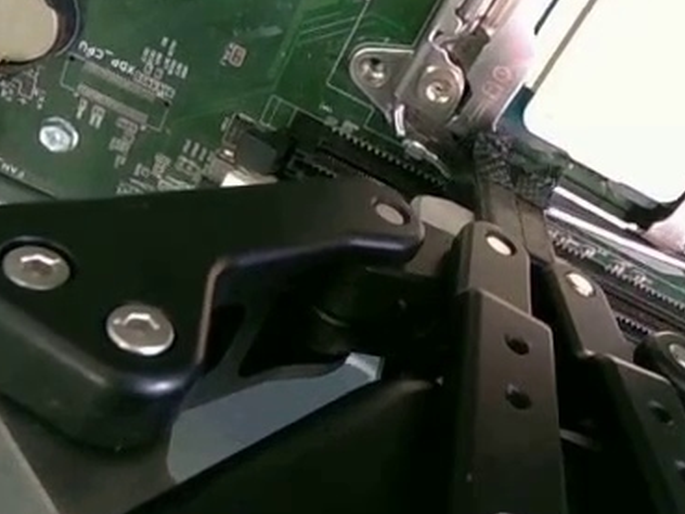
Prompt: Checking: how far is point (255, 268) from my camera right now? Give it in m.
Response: 0.091

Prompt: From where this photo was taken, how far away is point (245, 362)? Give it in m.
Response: 0.103

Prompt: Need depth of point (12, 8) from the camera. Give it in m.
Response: 0.144

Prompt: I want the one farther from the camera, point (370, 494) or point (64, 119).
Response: point (64, 119)

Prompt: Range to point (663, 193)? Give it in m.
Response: 0.144

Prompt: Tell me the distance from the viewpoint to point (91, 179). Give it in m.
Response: 0.170

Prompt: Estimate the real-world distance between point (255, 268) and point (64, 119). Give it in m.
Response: 0.091

